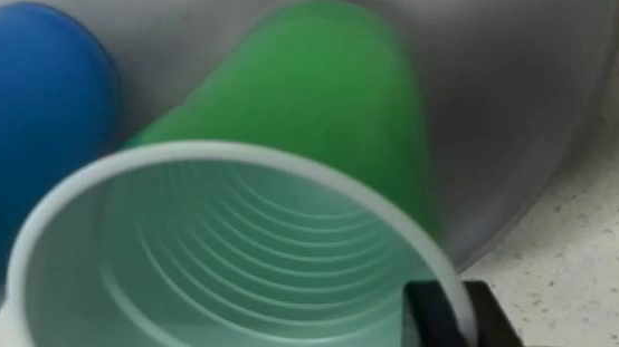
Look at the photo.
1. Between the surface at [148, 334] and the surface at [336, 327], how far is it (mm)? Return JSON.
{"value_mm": 49}
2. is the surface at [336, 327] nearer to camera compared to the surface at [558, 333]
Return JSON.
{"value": true}
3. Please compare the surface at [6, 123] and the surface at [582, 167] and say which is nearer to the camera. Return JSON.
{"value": "surface at [6, 123]"}
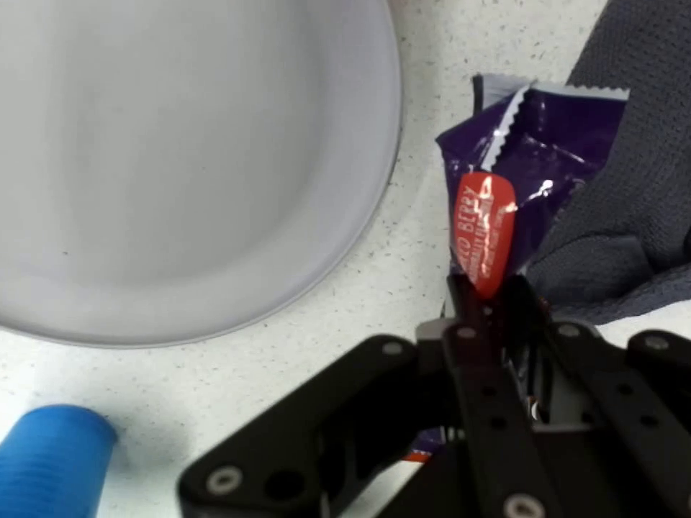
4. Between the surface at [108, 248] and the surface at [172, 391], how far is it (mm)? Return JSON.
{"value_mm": 109}
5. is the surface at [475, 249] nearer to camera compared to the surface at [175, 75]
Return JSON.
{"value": true}
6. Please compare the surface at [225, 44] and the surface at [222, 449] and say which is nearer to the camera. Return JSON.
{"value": "surface at [222, 449]"}
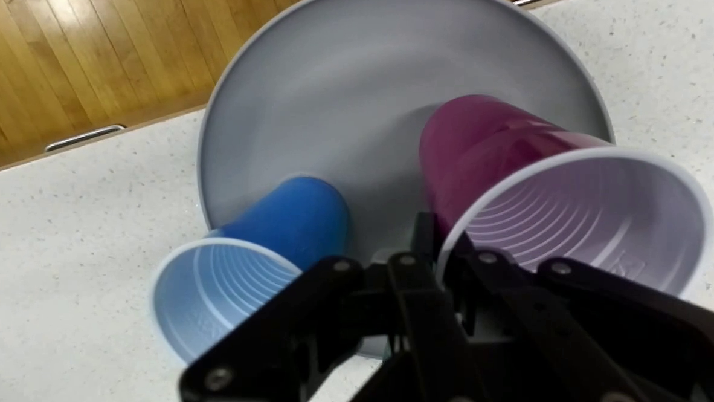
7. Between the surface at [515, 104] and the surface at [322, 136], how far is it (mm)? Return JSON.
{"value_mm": 120}
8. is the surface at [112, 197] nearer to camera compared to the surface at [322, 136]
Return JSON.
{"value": false}
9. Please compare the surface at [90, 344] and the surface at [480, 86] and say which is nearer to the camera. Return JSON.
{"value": "surface at [480, 86]"}
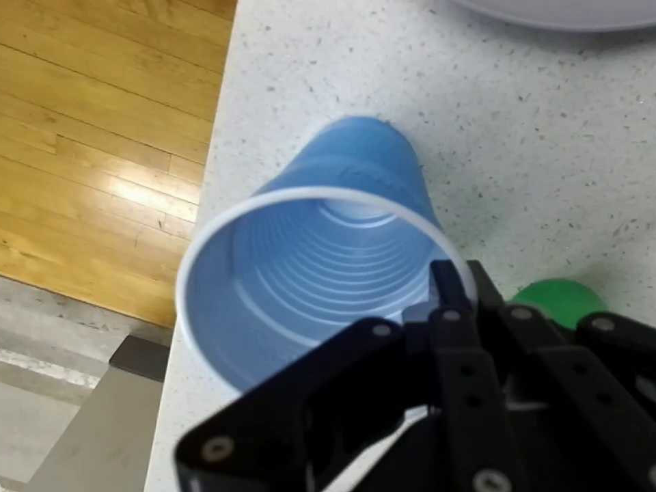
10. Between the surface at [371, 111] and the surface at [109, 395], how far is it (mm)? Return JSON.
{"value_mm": 1452}
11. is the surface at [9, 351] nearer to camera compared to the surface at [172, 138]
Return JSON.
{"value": false}
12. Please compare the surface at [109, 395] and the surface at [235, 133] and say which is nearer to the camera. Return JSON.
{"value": "surface at [235, 133]"}
